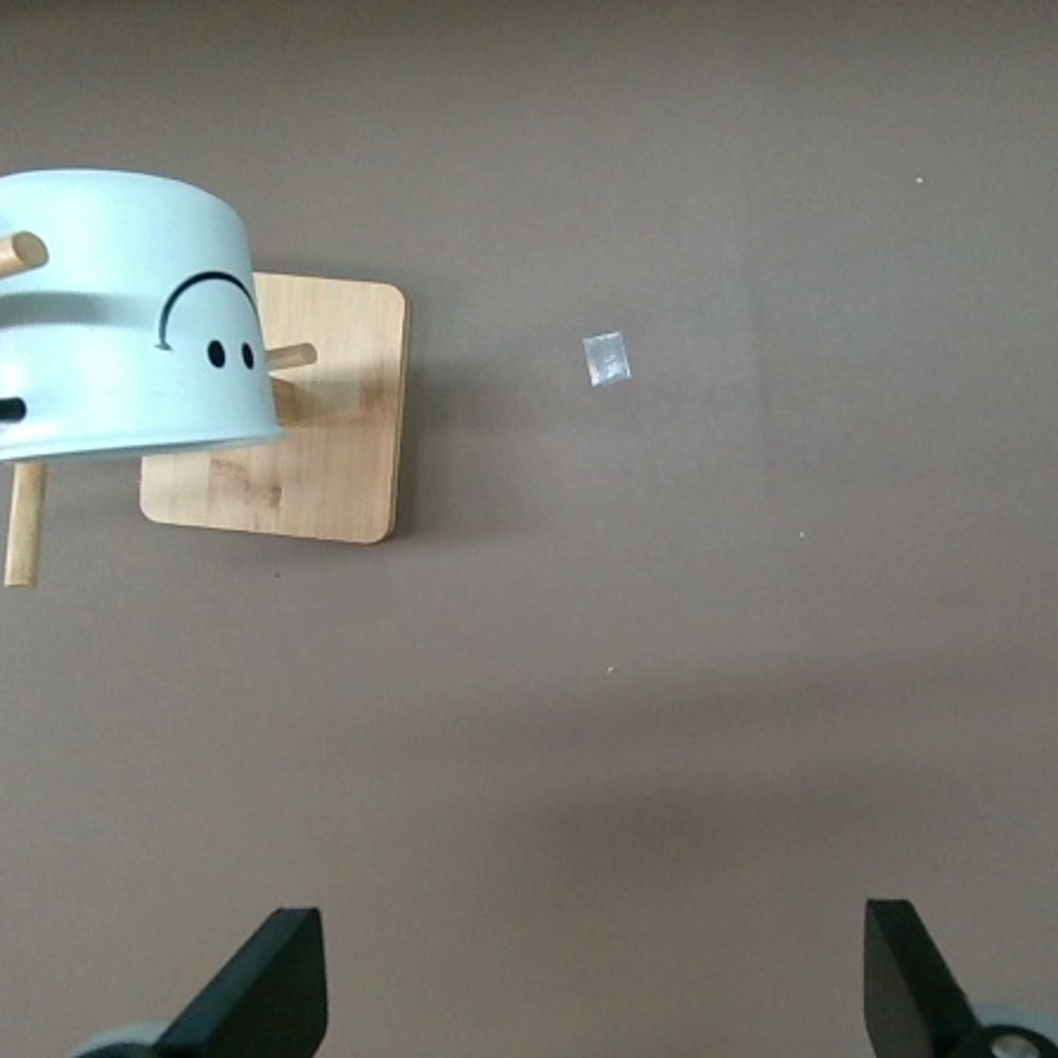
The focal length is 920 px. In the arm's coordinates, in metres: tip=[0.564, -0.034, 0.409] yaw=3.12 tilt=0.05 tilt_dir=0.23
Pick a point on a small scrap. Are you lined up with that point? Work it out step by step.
Small scrap: at (609, 356)
Going straight down, the gripper lands at: (677, 611)
Offset right in the image ~ -0.038 m
Offset up in the image ~ 0.157 m
Image right, in the arm's axes = (cos(yaw), sin(yaw)) = (cos(3.12), sin(3.12)) = (-1.000, 0.022)
Image up, in the arm's axes = (-sin(yaw), cos(yaw)) = (-0.022, -1.000)
Move = offset right * image right + offset up * image up = -0.038 * (-1.000, 0.022) + 0.157 * (-0.022, -1.000) = (0.035, -0.158) m
Goal = tip + move = (0.564, -0.034) + (0.035, -0.158) = (0.599, -0.192) m
Length of the move = sqrt(0.035**2 + (-0.158)**2) = 0.162 m
Lined up (within 0.02 m)? 0.162 >= 0.02, so no
